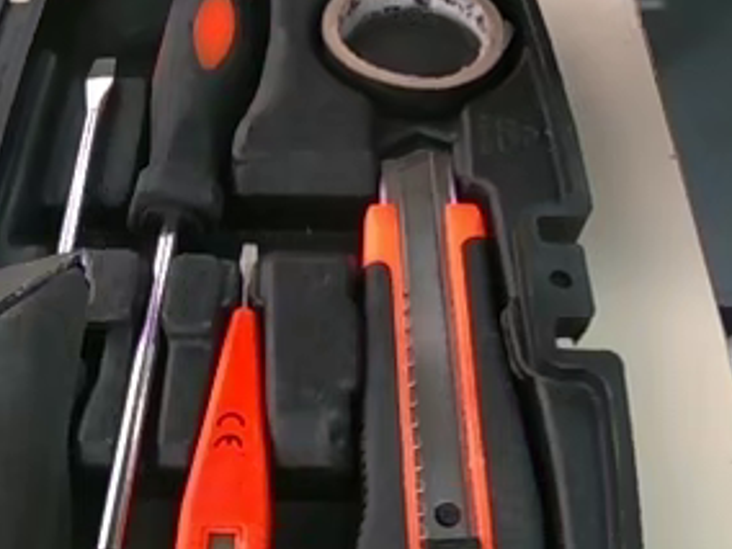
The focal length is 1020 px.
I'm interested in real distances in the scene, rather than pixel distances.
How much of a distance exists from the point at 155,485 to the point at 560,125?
130 millimetres

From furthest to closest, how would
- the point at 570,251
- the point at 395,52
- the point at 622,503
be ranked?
the point at 395,52 → the point at 570,251 → the point at 622,503

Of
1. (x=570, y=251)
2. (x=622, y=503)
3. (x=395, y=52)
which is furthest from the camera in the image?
(x=395, y=52)

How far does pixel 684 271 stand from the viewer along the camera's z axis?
0.260m

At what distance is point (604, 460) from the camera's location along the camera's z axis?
202mm

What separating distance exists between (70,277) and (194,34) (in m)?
0.186

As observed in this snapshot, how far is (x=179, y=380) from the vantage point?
0.707 feet

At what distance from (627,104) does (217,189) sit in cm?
12.7

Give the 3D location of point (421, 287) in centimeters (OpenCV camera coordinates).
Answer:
(1.2, 0.3, 22.9)

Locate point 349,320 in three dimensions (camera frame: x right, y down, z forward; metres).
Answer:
(-0.004, 0.010, 0.222)

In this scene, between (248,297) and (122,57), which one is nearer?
(248,297)

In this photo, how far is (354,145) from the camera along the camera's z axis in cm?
25.3

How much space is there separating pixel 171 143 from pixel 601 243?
11.3cm

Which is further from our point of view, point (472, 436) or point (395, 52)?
point (395, 52)

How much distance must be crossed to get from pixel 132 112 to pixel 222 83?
2.6 cm

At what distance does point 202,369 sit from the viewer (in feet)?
0.712

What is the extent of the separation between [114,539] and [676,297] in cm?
14.7

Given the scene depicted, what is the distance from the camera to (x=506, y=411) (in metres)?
0.213

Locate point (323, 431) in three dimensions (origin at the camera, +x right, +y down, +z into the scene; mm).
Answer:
(-9, 32, 209)

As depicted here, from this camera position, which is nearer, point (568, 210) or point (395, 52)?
point (568, 210)

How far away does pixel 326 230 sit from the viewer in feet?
0.840

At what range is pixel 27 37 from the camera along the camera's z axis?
0.264 meters

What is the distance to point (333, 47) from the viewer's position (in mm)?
270
